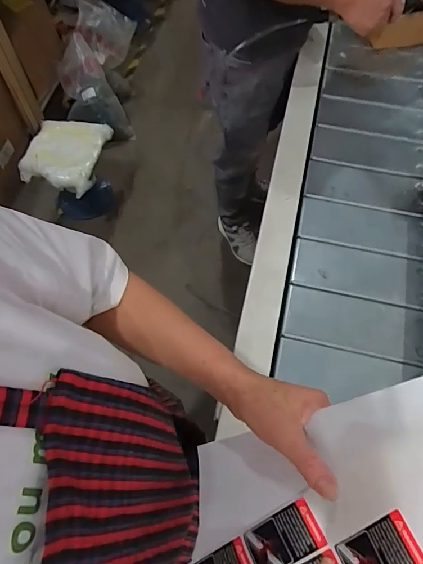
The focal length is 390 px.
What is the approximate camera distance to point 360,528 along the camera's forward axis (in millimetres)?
273

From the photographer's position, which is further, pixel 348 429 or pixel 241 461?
pixel 241 461

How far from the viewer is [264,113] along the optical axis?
104.0 centimetres

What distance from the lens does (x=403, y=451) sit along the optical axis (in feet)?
0.880

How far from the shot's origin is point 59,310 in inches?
11.54

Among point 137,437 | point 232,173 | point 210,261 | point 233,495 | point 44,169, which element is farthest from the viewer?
point 210,261

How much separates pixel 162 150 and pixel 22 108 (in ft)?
1.942

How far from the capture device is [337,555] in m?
0.283

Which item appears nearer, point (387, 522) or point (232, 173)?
point (387, 522)

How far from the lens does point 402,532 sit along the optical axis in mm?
249

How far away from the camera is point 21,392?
21.2 cm

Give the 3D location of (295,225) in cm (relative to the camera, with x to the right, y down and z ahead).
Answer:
(15.9, -10.7, 73.8)

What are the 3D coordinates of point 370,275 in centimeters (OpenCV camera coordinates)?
(28.3, -1.2, 69.6)

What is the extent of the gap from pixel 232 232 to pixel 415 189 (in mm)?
794

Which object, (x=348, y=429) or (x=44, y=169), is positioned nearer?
(x=348, y=429)

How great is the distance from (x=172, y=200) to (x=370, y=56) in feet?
3.058

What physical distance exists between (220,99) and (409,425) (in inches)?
37.83

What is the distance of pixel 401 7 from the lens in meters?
0.795

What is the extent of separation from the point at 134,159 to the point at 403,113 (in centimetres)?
119.7

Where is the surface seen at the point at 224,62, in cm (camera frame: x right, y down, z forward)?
(3.1, -50.7, 90.1)

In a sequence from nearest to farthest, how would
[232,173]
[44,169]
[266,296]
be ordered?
[266,296] < [232,173] < [44,169]

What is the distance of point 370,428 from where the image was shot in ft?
0.937

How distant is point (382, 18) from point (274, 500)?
89.9cm
